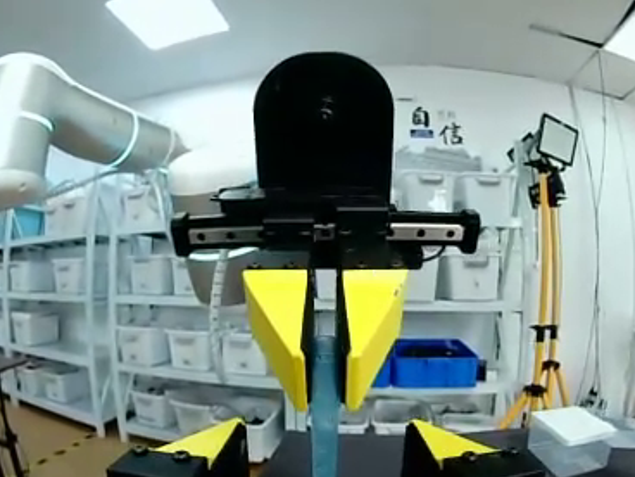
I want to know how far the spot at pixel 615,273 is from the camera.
199.4 centimetres
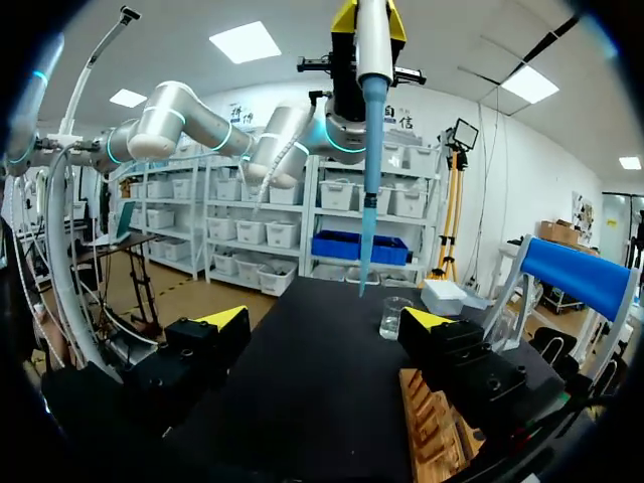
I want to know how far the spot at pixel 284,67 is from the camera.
192.7 centimetres
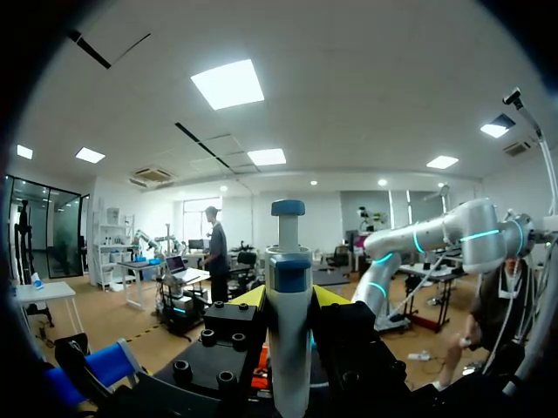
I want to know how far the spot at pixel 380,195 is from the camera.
532.8 centimetres
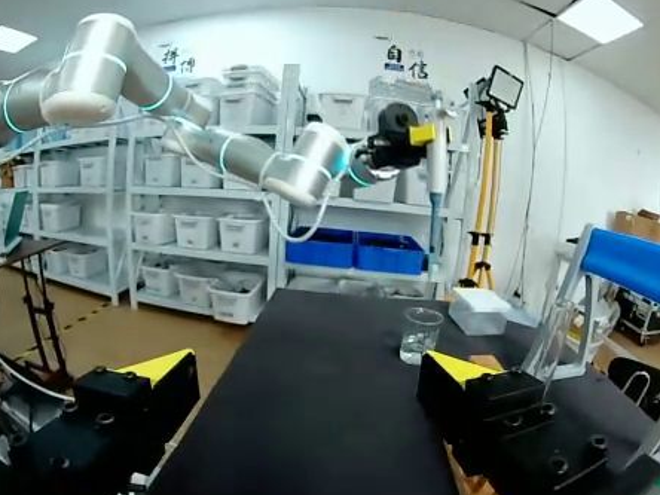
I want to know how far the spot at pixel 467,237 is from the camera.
186.6 centimetres
